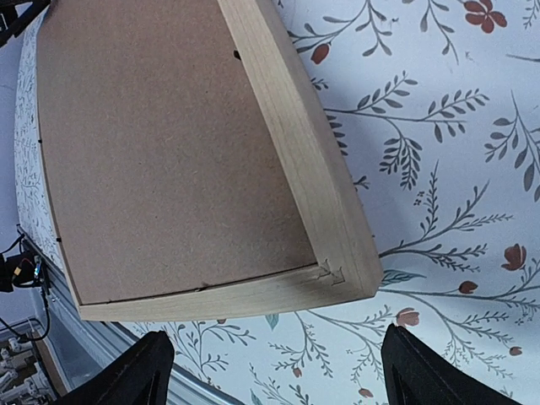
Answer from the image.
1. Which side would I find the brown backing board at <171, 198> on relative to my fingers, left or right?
left
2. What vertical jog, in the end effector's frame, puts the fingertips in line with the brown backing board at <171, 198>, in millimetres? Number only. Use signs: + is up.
21
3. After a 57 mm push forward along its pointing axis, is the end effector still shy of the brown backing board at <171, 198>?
Yes.
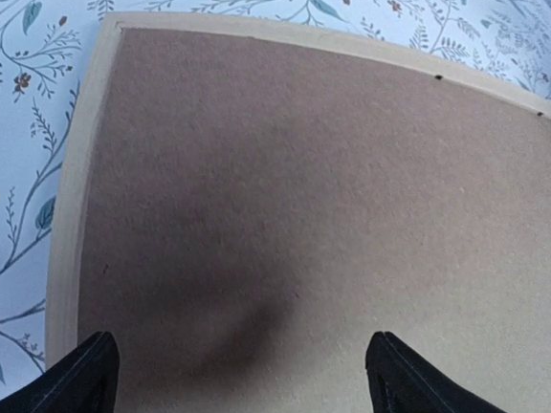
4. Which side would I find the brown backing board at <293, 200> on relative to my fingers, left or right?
right
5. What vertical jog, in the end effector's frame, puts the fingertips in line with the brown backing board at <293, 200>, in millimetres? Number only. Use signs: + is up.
22
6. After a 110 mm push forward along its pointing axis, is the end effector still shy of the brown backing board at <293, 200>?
No.
